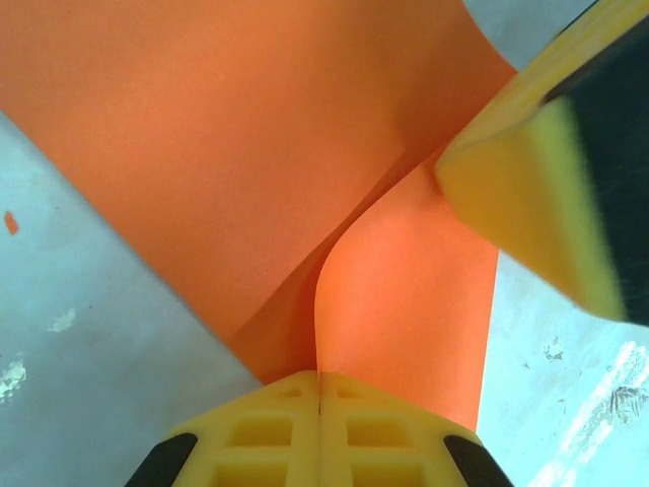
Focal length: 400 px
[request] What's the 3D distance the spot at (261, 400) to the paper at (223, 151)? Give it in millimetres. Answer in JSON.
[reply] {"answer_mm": 50}
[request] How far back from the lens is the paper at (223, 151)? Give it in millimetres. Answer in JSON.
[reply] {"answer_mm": 83}
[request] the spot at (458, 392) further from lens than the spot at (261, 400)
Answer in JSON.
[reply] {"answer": true}
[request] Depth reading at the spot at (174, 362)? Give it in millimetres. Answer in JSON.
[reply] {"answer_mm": 84}
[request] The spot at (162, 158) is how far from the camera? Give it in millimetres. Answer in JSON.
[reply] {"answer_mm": 79}
